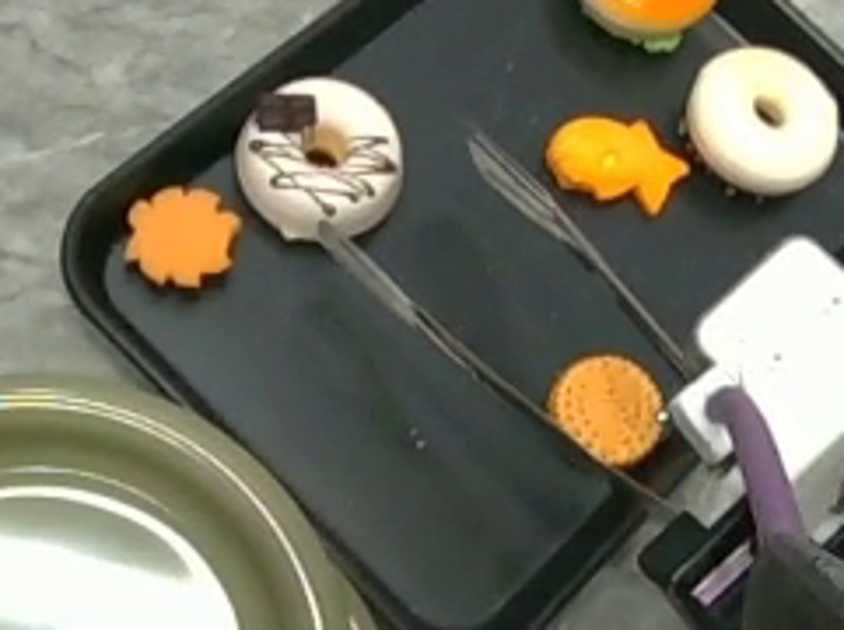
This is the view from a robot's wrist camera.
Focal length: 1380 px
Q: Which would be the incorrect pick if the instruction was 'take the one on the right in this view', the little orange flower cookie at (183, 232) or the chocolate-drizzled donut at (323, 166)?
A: the little orange flower cookie
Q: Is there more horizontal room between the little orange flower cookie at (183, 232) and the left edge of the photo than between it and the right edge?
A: no
